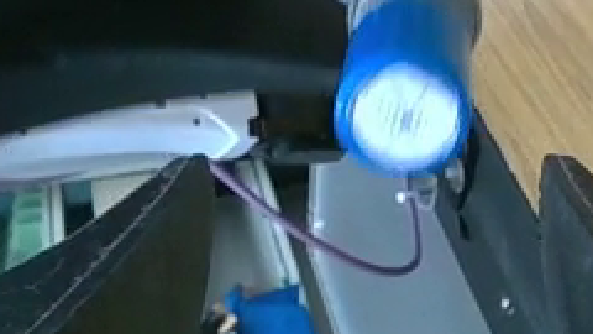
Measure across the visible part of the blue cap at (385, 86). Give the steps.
True span ≈ 2.5 cm
Edge pixels: (339, 86), (468, 86)
Apparent span = 468 - 339 = 129 px
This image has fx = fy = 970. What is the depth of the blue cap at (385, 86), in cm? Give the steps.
Distance = focal length × true span / apparent span = 970 × 2.5 / 129 = 18.8 cm
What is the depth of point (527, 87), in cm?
56.7
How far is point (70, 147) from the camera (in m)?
0.61
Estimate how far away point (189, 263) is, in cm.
12.8
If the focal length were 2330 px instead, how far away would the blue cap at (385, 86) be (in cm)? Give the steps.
Distance = focal length × true span / apparent span = 2330 × 2.5 / 129 = 45.2 cm
